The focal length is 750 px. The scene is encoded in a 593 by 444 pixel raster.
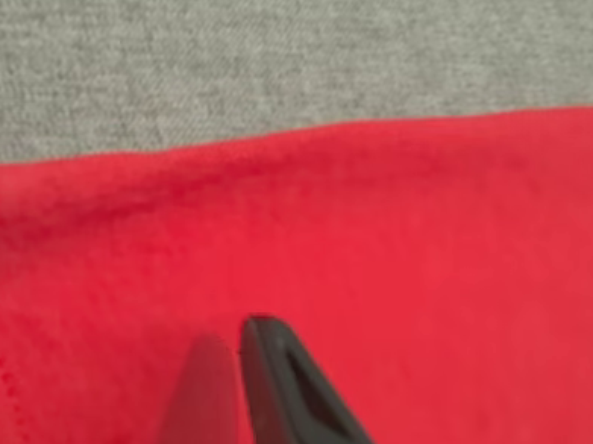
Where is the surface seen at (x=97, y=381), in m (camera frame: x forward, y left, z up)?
(0.097, 0.026, -0.021)

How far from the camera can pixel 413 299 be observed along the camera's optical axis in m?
0.136

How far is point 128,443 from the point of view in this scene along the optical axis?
0.096 m

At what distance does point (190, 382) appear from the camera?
105 millimetres

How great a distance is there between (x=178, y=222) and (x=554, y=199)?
8.6 centimetres

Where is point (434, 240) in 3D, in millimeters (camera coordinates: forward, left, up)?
(144, -23, -4)

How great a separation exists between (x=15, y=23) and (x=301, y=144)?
50 mm

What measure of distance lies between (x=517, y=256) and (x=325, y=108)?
4.8 centimetres

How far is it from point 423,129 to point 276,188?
3.6 centimetres

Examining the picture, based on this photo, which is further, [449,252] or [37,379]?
[449,252]

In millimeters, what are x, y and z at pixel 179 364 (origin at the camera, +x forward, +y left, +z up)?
(105, 16, -20)

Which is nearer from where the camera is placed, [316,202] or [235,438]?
[235,438]

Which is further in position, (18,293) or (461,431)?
(461,431)

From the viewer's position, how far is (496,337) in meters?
0.145

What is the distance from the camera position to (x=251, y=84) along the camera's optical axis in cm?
12.7

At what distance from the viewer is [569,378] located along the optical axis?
0.153 m

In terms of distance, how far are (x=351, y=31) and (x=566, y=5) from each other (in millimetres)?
66

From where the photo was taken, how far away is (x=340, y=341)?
124mm

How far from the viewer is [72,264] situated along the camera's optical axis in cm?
10.0

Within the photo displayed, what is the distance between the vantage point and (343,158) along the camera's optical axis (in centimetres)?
13.6
